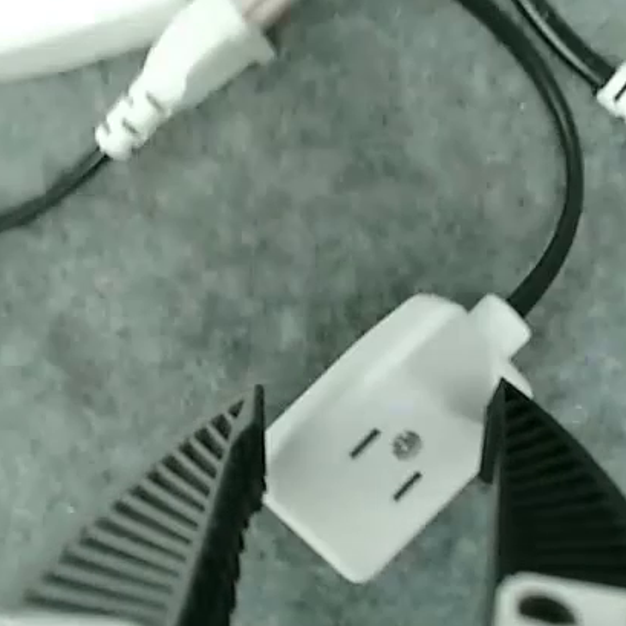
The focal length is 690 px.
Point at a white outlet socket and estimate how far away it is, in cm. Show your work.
Position in the image: (375, 449)
Edges: (294, 530), (513, 311)
Span in pixels = sqrt((513 - 294)**2 + (530 - 311)**2) = 310 px
Actual span ~ 5.5 cm
Depth = focal length * actual span / span in pixels = 690 * 5.5 / 310 = 12.2 cm
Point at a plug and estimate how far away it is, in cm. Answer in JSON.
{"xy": [215, 39], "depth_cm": 12.6}
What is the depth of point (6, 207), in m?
0.142
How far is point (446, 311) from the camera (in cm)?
11.9
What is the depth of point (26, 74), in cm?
13.8
